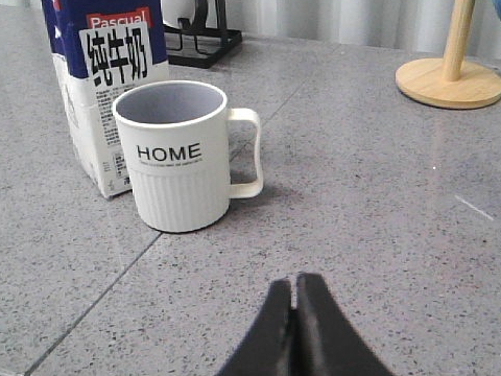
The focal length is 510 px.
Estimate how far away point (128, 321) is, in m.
0.328
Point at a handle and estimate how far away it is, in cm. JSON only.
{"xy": [241, 191], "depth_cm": 42.2}
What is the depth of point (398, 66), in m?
0.698
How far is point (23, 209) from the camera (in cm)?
42.7
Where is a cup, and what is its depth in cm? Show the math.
Position in the image: (167, 106)
Edge pixels: (177, 80), (212, 222)
Size in pixels = √((212 − 177)² + (222 − 80)²) = 146 px
Actual size ≈ 11.6 cm
Distance = focal length × actual size / size in pixels = 510 × 11.6 / 146 = 40.5 cm
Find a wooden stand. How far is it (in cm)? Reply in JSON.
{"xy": [450, 81], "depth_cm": 62.1}
